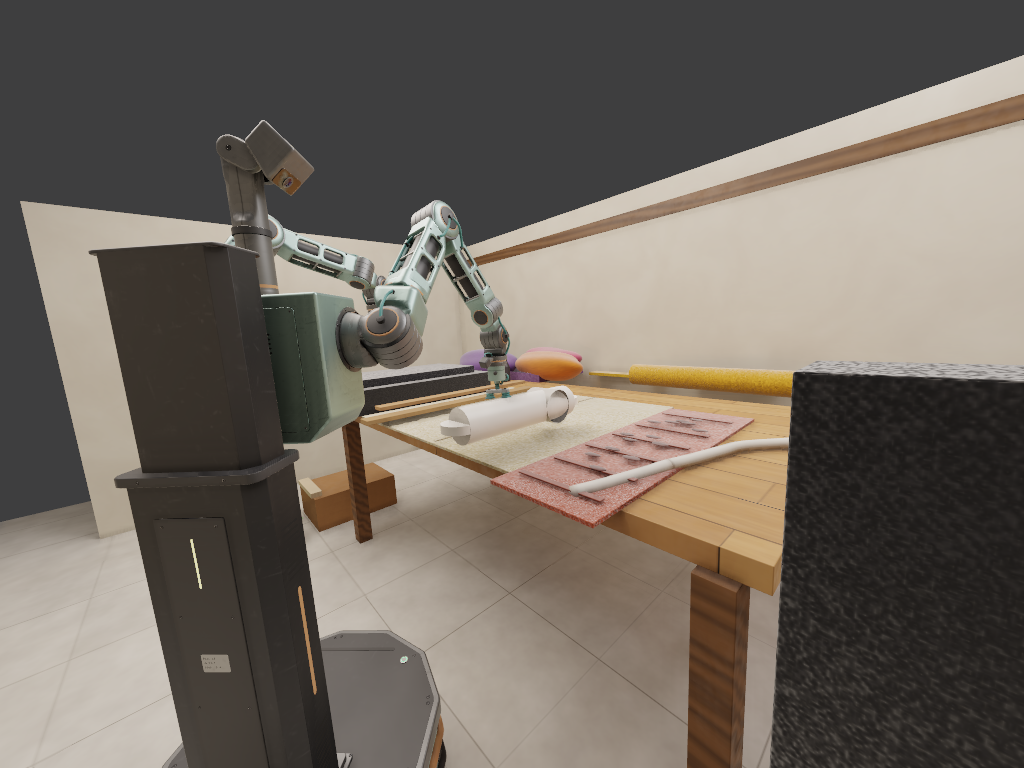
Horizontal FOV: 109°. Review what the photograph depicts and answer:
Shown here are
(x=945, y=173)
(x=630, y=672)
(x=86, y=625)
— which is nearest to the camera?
(x=630, y=672)

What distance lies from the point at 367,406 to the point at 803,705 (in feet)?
5.67

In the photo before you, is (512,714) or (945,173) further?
(945,173)

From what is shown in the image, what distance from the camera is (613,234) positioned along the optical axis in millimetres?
2378

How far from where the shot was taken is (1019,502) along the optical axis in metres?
0.19

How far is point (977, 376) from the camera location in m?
0.20

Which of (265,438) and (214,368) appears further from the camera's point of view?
(265,438)

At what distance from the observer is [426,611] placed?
149.1 cm

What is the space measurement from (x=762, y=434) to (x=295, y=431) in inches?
50.13

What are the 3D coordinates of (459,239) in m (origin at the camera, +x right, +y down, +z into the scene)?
(-0.135, -0.372, 0.951)

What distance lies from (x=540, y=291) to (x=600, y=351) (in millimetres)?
720

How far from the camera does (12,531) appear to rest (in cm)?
236.0

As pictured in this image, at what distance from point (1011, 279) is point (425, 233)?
1983 mm

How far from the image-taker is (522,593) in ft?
5.13

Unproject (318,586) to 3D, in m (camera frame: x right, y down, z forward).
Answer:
(-0.878, 0.919, 1.677)

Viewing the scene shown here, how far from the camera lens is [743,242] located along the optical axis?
1.86 meters

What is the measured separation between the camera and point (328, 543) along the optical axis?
6.642 ft

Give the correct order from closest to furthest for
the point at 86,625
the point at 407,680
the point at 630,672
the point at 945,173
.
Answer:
1. the point at 407,680
2. the point at 630,672
3. the point at 945,173
4. the point at 86,625

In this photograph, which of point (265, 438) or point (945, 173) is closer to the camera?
point (265, 438)

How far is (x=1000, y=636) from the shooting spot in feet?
0.66

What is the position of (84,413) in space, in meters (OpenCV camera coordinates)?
(-2.455, 0.169, 2.123)

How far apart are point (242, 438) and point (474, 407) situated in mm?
540

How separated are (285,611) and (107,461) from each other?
2590 mm
